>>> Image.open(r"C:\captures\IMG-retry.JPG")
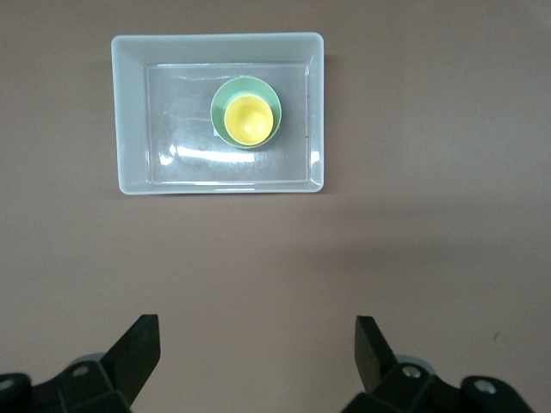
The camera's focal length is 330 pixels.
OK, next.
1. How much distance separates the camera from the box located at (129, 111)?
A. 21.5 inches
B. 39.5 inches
A. 21.5 inches
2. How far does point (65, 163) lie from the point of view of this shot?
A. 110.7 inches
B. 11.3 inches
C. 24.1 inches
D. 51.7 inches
C. 24.1 inches
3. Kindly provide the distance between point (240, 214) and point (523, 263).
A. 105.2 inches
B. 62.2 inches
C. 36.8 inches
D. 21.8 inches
D. 21.8 inches
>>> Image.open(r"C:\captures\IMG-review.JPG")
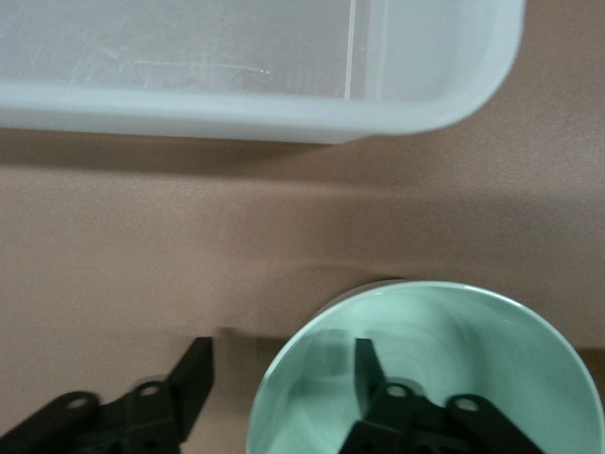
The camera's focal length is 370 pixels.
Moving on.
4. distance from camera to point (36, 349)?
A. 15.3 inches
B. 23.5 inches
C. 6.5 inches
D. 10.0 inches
C. 6.5 inches
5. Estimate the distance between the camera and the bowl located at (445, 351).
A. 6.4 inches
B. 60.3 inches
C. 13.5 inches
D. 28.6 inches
A. 6.4 inches
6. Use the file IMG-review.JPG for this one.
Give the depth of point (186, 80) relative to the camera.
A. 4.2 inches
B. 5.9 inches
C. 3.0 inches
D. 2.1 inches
B. 5.9 inches
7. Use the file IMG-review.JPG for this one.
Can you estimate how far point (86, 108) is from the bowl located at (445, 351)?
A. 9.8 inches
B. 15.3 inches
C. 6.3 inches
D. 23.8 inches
C. 6.3 inches
